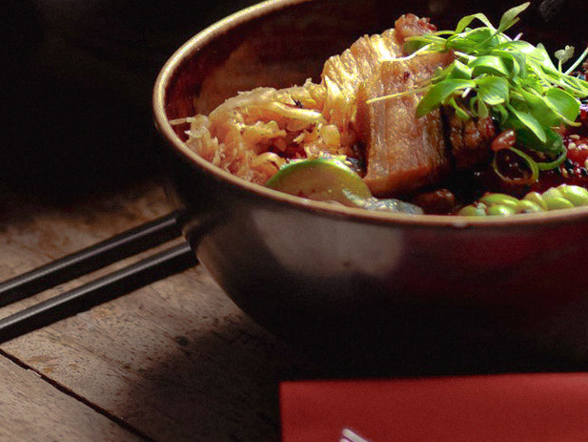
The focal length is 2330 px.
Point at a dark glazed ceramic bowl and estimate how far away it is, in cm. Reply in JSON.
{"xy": [461, 258], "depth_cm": 62.6}
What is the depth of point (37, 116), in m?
0.83
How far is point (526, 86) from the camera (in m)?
0.69
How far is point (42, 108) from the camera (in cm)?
83.1
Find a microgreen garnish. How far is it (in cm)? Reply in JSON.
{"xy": [506, 85], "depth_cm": 68.6}
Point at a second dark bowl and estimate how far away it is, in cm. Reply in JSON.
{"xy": [117, 21], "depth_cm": 80.8}
